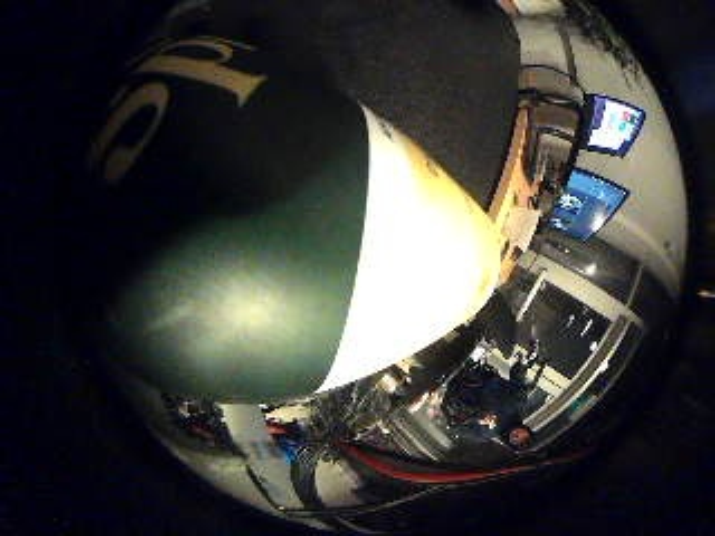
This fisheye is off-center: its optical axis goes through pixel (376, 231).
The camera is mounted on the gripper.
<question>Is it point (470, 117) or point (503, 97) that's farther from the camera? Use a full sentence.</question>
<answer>Out of point (470, 117) and point (503, 97), the one further from the camera is point (503, 97).</answer>
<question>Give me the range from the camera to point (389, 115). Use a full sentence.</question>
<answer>The distance between the lens and point (389, 115) is 4 inches.</answer>
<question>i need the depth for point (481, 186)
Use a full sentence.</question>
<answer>From the viewpoint of this photo, point (481, 186) is 8 inches away.</answer>
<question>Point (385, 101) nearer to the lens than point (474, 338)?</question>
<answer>yes</answer>
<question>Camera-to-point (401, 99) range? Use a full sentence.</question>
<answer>Along the camera's viewing axis, point (401, 99) is 4 inches out.</answer>
